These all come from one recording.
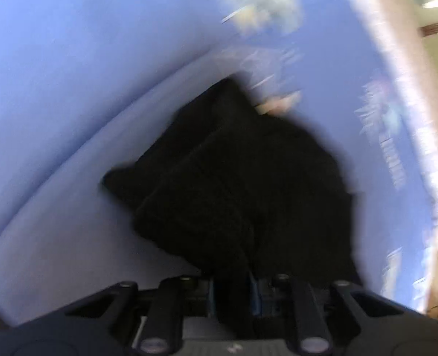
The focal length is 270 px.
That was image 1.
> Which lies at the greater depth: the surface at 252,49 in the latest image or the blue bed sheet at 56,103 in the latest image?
The surface at 252,49 in the latest image is further.
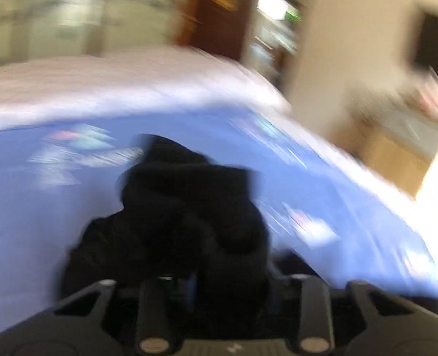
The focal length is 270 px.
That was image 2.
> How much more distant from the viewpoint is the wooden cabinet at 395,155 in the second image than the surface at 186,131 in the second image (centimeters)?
Approximately 34.5cm.
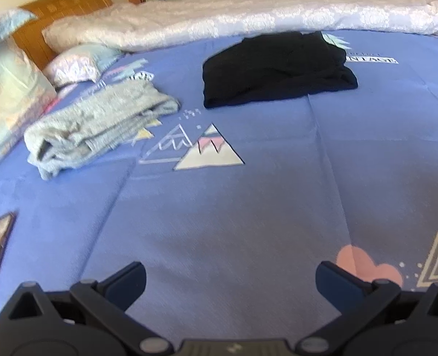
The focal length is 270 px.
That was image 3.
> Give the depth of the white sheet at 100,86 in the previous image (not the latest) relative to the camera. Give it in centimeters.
Estimated at 85.4cm.
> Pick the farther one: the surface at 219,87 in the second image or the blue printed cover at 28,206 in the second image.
The surface at 219,87 in the second image.
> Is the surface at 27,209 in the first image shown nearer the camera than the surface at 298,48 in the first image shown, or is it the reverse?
The surface at 27,209 in the first image shown, I think.
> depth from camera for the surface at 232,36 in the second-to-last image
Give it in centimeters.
Looks like 244.8cm.
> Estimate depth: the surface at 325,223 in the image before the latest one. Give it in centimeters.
50.1cm or so.
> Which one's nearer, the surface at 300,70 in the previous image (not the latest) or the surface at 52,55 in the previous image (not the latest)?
The surface at 52,55 in the previous image (not the latest) is nearer the lens.
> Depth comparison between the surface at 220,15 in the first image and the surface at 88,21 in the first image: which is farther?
Probably the surface at 220,15 in the first image.
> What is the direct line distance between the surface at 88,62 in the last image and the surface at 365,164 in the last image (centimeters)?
approx 89.0cm
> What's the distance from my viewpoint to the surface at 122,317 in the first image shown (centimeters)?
Somewhere near 7.0cm.
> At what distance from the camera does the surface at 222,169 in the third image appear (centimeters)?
Its depth is about 32.5cm.
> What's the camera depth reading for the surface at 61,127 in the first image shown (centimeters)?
That's 15.6cm.
